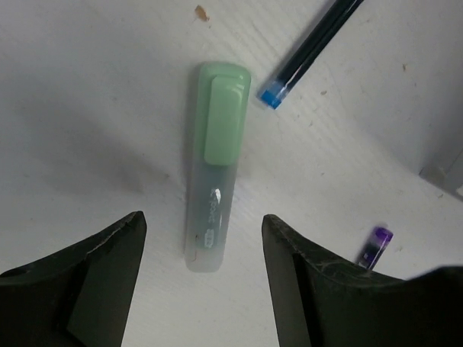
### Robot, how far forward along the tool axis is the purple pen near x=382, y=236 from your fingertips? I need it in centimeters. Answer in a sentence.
The purple pen near x=382, y=236 lies ahead of the gripper tips, along the gripper axis, by 1.7 centimeters.

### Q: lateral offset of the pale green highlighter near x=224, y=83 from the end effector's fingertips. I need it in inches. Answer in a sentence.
The sideways correction needed to align the end effector with the pale green highlighter near x=224, y=83 is 0.4 inches right.

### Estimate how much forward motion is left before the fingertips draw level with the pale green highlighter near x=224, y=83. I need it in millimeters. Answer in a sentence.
The remaining forward travel before the fingers are even with the pale green highlighter near x=224, y=83 is 38 millimeters.

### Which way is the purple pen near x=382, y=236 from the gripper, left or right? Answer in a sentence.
To grasp the purple pen near x=382, y=236, the jaws have to slide right.

